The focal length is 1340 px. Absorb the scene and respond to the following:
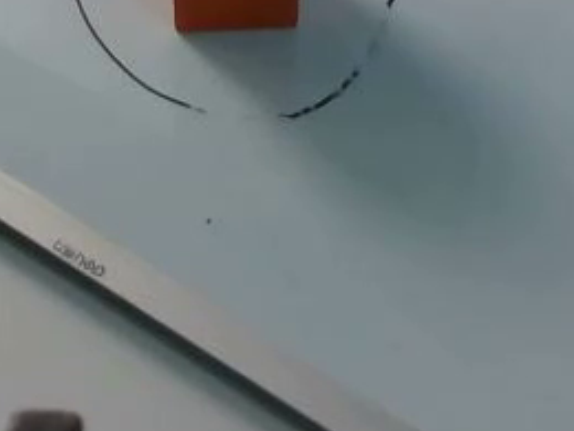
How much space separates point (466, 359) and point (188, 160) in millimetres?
122

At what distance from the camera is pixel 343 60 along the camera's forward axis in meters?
0.523

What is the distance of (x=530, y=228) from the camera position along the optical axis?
0.479 meters

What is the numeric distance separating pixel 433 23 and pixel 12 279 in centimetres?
19.7

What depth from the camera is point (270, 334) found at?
1.469ft

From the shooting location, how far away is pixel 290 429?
1.419 feet

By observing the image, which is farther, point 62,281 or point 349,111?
point 349,111

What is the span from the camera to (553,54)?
53.1 cm

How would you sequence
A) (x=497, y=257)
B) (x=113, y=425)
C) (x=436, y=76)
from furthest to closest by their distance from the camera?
1. (x=436, y=76)
2. (x=497, y=257)
3. (x=113, y=425)

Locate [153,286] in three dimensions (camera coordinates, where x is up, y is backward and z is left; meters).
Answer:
(-0.024, -0.457, 0.045)

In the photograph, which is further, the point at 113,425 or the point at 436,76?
the point at 436,76

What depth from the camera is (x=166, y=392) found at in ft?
1.437

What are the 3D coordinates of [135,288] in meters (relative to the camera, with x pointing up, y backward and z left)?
(-0.025, -0.457, 0.051)

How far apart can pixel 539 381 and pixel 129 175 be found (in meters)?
0.157

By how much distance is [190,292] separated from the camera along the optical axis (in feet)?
1.497

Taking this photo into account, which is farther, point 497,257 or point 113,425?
point 497,257

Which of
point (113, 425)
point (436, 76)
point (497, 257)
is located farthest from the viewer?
point (436, 76)

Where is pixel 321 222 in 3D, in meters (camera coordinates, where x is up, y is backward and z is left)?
(-0.002, -0.476, -0.012)

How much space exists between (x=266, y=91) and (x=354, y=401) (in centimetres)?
13.4

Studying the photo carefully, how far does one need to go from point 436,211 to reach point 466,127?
0.041 m

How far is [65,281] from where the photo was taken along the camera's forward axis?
46.3 cm

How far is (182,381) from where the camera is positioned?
0.441 metres

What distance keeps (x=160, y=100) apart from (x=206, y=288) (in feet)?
0.286
